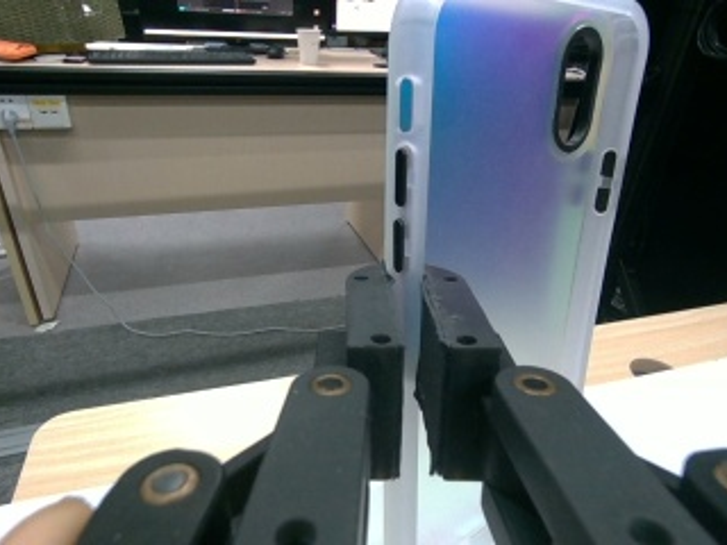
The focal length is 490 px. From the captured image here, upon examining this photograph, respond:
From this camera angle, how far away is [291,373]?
55.65 inches

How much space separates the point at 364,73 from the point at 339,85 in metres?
0.06

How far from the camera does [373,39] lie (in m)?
1.82

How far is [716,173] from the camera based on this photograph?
3.904 feet

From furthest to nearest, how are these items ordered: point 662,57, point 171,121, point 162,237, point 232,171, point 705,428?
point 162,237
point 232,171
point 171,121
point 662,57
point 705,428

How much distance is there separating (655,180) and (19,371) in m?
1.81

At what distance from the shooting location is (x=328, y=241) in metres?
2.17

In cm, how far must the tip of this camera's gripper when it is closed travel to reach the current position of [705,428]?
41.2

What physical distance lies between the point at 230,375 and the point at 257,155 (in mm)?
665

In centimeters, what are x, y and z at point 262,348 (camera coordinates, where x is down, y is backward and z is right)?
(23.1, -149.8, -30.8)

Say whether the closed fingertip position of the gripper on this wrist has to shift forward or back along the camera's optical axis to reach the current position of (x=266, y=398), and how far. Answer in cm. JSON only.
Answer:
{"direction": "forward", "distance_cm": 32.1}

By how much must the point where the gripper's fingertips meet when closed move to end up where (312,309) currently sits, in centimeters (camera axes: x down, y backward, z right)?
(12.1, -158.1, -18.5)

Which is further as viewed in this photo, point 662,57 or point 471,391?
point 662,57

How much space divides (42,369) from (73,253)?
0.66 metres

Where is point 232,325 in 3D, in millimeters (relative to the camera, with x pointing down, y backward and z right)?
(172, -1585, -421)

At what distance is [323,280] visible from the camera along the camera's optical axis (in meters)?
1.87

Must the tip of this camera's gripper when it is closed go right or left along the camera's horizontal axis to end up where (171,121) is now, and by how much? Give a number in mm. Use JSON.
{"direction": "left", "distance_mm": 546}

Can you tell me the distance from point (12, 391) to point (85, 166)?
62.6 centimetres

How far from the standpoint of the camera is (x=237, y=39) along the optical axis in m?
1.70

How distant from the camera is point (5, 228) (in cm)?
134.8

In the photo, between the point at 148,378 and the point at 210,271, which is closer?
the point at 148,378

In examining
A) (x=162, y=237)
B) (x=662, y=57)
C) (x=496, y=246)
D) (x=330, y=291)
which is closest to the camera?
(x=496, y=246)

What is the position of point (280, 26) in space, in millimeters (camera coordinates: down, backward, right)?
(-857, -1707, -289)

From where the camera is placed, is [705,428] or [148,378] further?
[148,378]

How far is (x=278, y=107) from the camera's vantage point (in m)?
1.46

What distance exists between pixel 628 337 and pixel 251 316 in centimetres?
128.0

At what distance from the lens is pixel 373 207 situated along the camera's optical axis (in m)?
2.01
